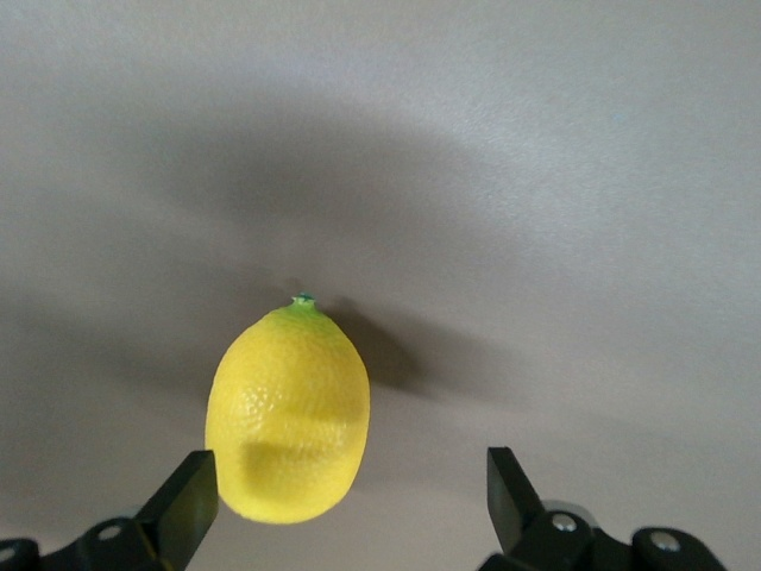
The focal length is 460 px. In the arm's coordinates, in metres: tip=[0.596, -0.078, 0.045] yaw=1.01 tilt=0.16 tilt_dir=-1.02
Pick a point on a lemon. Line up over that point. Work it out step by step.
Lemon: at (289, 411)
Where the gripper would land: (353, 454)
Error right in the picture ≈ -0.019 m
Error up in the picture ≈ 0.022 m
Picture right, in the arm's axes = (cos(yaw), sin(yaw)) = (cos(1.01), sin(1.01)) = (0.532, 0.847)
Picture up, in the arm's axes = (-sin(yaw), cos(yaw)) = (-0.847, 0.532)
Move = error right * picture right + error up * picture up = -0.019 * (0.532, 0.847) + 0.022 * (-0.847, 0.532) = (-0.029, -0.004) m
New position = tip + move = (0.596, -0.078) + (-0.029, -0.004) = (0.567, -0.082) m
Distance to move = sqrt((-0.029)^2 + (-0.004)^2) = 0.029 m
Lined up before moving (within 0.02 m)? 0.029 >= 0.02, so no
